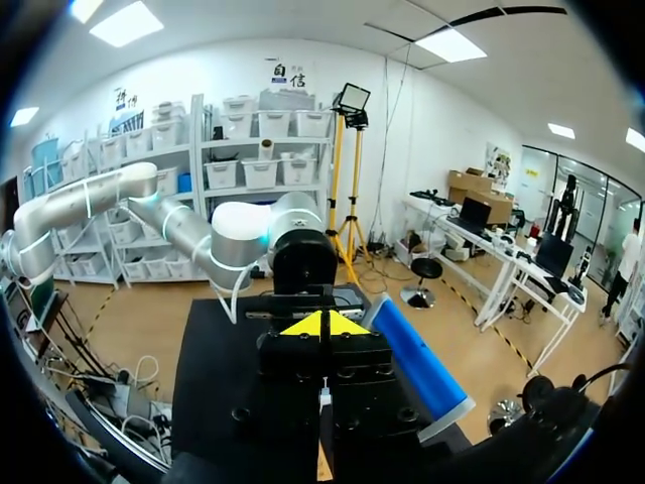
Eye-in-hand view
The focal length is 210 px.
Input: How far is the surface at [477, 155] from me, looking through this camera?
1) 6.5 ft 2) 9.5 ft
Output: 2)
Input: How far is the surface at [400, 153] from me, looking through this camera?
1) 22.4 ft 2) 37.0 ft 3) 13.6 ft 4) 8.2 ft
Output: 4)
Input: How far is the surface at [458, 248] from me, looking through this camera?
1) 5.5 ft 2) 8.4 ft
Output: 2)
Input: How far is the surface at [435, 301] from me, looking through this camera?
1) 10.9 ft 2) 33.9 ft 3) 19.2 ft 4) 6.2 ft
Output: 4)
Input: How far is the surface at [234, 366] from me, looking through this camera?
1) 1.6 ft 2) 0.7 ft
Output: 1)
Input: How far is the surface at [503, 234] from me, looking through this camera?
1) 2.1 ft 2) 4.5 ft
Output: 2)
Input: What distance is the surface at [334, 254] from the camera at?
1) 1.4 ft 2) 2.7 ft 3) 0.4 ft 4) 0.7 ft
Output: 4)
